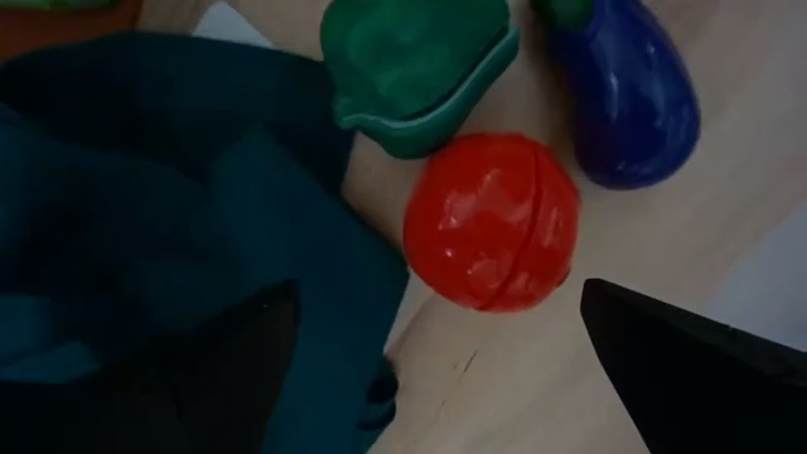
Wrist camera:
Q1. Measuring x from the photo's centre, increasing to the left, is the teal cloth at (150, 216)'s horizontal error negative or positive?
A1. positive

Q2. If the wrist camera were rolled a full turn about its viewing axis before the shot, which side of the purple eggplant at (631, 87) would the dark green pepper at (416, 57) appear on, right or left?
A2. left

Q3. Would a small rightward shift of the gripper, as seen by the wrist camera, take it toward or away from the purple eggplant at (631, 87)?
A3. toward

